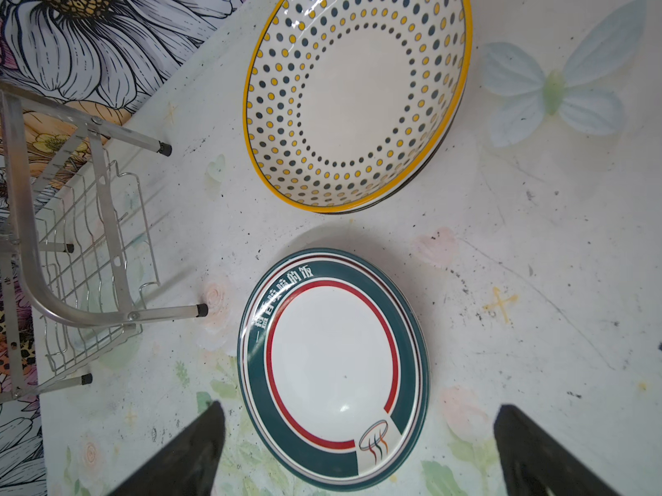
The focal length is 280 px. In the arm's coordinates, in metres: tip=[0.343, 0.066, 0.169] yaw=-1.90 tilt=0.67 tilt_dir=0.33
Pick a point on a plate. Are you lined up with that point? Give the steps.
Plate: at (333, 369)
Spot straight below the gripper: (439, 332)
Gap right in the picture ~ -0.097 m
Gap up in the picture ~ -0.037 m
Picture right, in the arm's axes = (cos(yaw), sin(yaw)) = (cos(-1.90), sin(-1.90)) = (-0.323, -0.946)
Picture up, in the arm's axes = (-sin(yaw), cos(yaw)) = (0.946, -0.323)
Move = gap right * picture right + gap up * picture up = -0.097 * (-0.323, -0.946) + (-0.037) * (0.946, -0.323) = (-0.004, 0.104) m
Target = tip + move = (0.343, 0.066) + (-0.004, 0.104) = (0.339, 0.170) m
Distance to move = sqrt((-0.004)**2 + 0.104**2) = 0.104 m
Lined up (within 0.02 m)? 0.104 >= 0.02, so no
